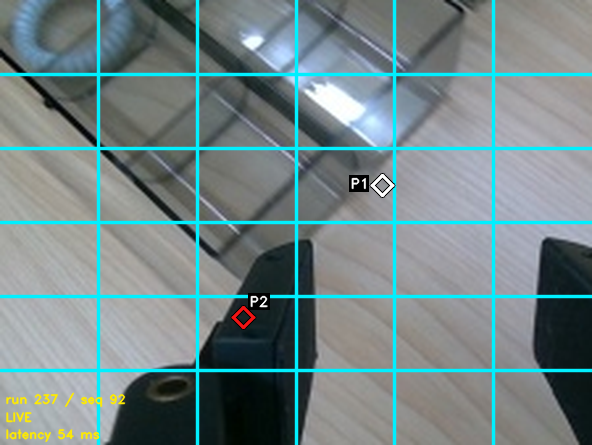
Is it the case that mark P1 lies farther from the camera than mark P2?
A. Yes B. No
A

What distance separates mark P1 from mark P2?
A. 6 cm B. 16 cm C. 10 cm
B

